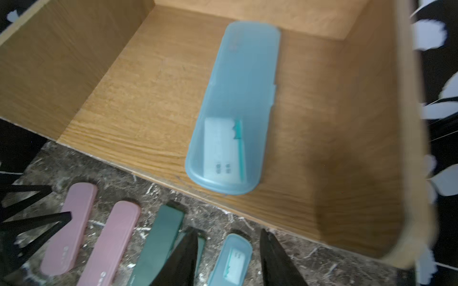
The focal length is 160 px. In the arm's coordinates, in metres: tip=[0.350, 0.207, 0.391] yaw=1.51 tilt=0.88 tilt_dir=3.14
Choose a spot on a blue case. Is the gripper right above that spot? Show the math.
Blue case: at (225, 158)
Where the gripper would land: (236, 225)
Error right in the image ≈ -0.005 m
Error up in the image ≈ 0.061 m
Image right, in the arm's axes = (cos(yaw), sin(yaw)) = (cos(1.51), sin(1.51)) = (0.061, 0.998)
Image up, in the arm's axes = (-sin(yaw), cos(yaw)) = (-0.998, 0.061)
Move = error right · image right + error up · image up = -0.005 · (0.061, 0.998) + 0.061 · (-0.998, 0.061) = (-0.061, -0.001) m
New position = tip + move = (0.350, 0.207) + (-0.061, -0.001) = (0.289, 0.206) m
Length of the move = √((-0.061)² + (-0.001)²) = 0.061 m
Lined up (within 0.02 m)? 0.061 ≥ 0.02, so no
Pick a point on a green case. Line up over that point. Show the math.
Green case: at (161, 237)
Where the gripper would land: (236, 225)
Error right in the image ≈ -0.197 m
Error up in the image ≈ -0.029 m
Image right, in the arm's axes = (cos(yaw), sin(yaw)) = (cos(1.51), sin(1.51)) = (0.061, 0.998)
Image up, in the arm's axes = (-sin(yaw), cos(yaw)) = (-0.998, 0.061)
Move = error right · image right + error up · image up = -0.197 · (0.061, 0.998) + (-0.029) · (-0.998, 0.061) = (0.017, -0.198) m
New position = tip + move = (0.350, 0.207) + (0.017, -0.198) = (0.367, 0.009) m
Length of the move = √(0.017² + (-0.198)²) = 0.199 m
Lined up before moving (within 0.02 m)? 0.199 ≥ 0.02, so no
